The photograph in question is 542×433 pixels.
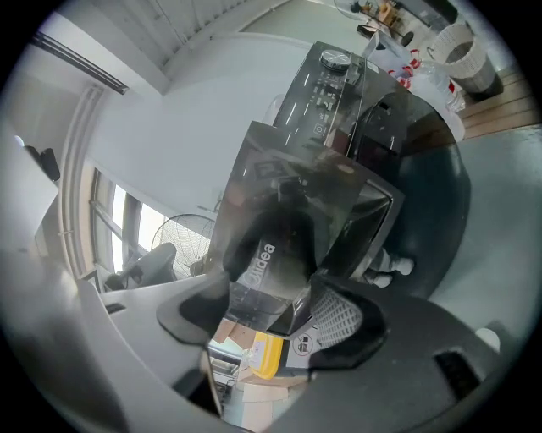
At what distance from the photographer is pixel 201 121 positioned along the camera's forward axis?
888 mm

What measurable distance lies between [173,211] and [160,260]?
1107 mm

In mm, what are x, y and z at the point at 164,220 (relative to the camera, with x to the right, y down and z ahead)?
(-1334, 75, 1362)

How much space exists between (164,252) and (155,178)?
1292mm

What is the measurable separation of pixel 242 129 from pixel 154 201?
105.4 cm

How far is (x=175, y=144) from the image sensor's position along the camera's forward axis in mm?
915

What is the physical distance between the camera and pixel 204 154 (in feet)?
3.04

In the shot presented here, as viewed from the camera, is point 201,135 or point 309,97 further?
point 201,135

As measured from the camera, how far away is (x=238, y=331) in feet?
2.98

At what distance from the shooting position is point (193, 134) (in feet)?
2.96

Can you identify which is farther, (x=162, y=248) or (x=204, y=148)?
(x=204, y=148)

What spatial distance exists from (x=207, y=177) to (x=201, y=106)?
2.270ft

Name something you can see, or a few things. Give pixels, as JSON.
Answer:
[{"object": "dark detergent drawer", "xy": [273, 240]}]

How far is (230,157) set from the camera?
92.7 cm

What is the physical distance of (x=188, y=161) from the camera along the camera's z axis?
0.94 meters

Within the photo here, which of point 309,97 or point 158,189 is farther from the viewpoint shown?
point 158,189

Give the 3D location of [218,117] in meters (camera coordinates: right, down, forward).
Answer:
(-0.433, -0.813, 0.883)
